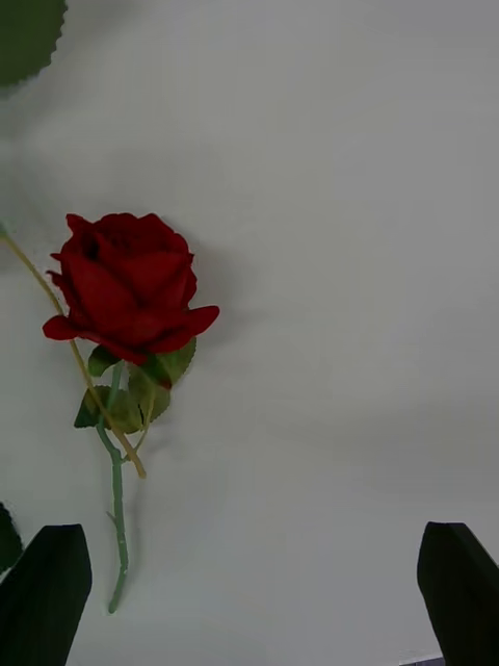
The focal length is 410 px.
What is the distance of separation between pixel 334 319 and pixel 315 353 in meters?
0.02

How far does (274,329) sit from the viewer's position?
251 mm

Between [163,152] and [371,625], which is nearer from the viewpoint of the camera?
[163,152]

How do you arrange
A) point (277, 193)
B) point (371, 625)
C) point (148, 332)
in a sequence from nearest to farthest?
1. point (148, 332)
2. point (277, 193)
3. point (371, 625)

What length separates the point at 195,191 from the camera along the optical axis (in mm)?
227

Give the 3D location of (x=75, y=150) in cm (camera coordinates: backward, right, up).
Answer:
(-22.1, -9.2, 10.1)

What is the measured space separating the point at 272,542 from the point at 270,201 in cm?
24.2

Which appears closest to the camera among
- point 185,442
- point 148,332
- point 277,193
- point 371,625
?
point 148,332

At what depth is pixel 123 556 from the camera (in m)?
0.30

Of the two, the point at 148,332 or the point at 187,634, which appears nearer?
the point at 148,332

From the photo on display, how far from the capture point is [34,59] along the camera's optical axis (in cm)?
20.4

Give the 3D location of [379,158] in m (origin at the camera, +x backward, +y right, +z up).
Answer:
(-0.219, 0.073, 0.095)

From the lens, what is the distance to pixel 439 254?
0.23 metres

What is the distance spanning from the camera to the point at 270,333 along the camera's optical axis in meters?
0.25

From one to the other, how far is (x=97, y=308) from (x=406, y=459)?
0.22 metres

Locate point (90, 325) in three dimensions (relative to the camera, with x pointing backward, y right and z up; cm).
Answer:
(-18.8, -7.1, 0.4)

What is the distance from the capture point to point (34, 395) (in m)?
0.27

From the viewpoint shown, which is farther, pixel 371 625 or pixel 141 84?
pixel 371 625

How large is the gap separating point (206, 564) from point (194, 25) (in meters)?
0.35

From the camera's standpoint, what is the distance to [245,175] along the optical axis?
8.80 inches

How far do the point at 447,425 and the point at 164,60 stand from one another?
0.897 feet

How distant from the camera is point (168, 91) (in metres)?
0.21
